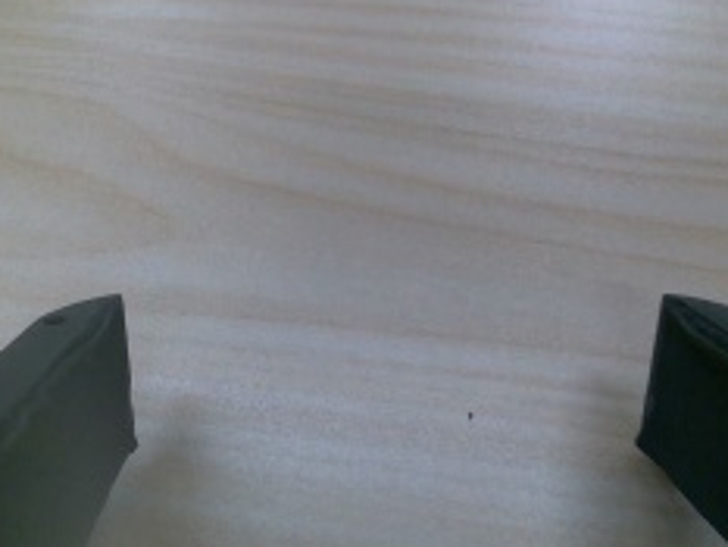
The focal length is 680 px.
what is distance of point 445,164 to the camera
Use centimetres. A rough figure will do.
14
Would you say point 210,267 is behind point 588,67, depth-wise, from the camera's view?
nope
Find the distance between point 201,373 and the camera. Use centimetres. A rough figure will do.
11
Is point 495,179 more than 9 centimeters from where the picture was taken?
yep
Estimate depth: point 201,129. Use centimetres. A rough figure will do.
14
